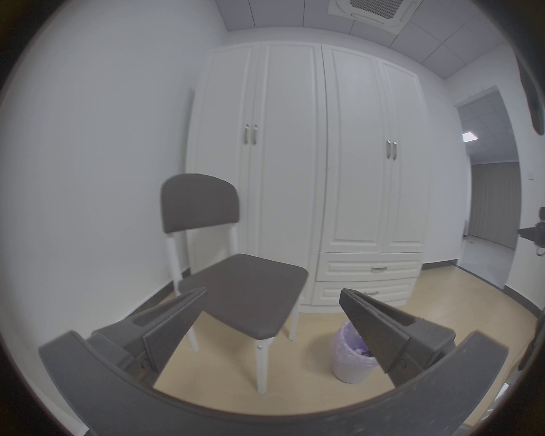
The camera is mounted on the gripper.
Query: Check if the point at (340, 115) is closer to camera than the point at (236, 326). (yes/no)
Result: No.
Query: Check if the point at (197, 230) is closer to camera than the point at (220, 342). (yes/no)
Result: No.
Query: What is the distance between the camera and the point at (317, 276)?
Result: I'd say 797 millimetres.
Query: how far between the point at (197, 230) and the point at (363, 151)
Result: approx 1044 millimetres
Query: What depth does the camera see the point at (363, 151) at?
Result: I'd estimate 674 millimetres.
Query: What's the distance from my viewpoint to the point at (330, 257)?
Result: 773 millimetres from the camera.
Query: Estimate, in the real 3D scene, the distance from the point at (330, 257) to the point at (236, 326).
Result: About 630 millimetres apart.
